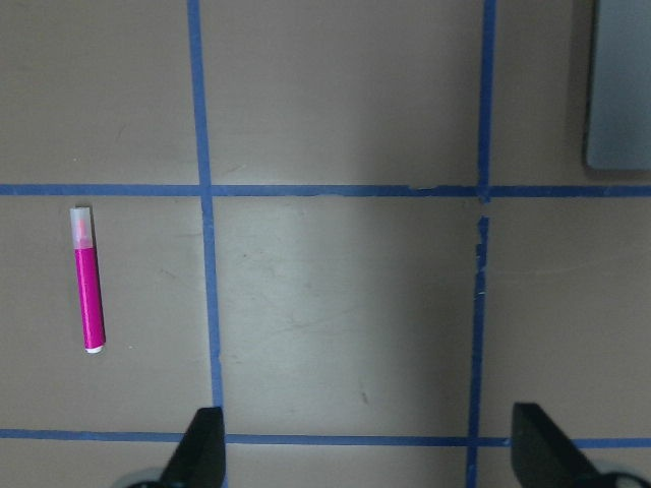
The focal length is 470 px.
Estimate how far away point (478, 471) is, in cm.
45.9
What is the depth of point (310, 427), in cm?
45.3
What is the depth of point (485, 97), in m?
0.392
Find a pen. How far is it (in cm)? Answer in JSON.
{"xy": [90, 280], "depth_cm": 42.2}
